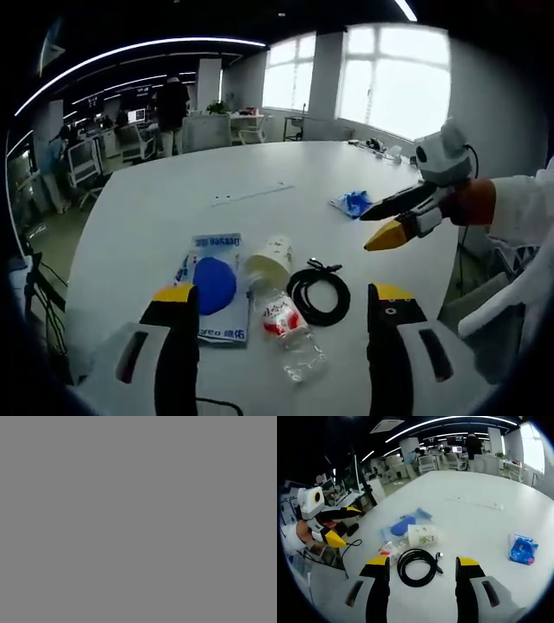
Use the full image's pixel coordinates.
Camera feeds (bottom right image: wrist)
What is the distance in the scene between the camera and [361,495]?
18.14 inches

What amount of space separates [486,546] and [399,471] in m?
4.91

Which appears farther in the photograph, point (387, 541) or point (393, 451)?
point (393, 451)

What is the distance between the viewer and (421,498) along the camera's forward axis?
0.52 meters

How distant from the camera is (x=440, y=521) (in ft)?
1.13

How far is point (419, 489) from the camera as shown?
635mm

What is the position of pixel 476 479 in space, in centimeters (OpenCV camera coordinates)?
(44.4, -29.4, 58.9)

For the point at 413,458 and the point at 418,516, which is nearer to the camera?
the point at 418,516

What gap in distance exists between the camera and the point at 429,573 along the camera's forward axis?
196 mm

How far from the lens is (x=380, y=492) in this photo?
1.89 meters

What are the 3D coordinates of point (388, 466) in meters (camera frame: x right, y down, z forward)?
(-1.941, -2.978, 4.637)

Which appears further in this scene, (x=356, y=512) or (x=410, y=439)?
(x=410, y=439)

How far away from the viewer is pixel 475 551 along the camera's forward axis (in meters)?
0.21

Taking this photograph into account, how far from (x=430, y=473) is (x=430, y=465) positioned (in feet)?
6.47

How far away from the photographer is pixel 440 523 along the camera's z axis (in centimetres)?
33.7

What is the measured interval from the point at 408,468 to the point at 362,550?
3801 mm

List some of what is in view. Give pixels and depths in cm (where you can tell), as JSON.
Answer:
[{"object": "cable", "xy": [416, 567]}, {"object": "cup", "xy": [422, 535], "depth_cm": 24.2}]

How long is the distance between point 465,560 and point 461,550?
0.17 metres
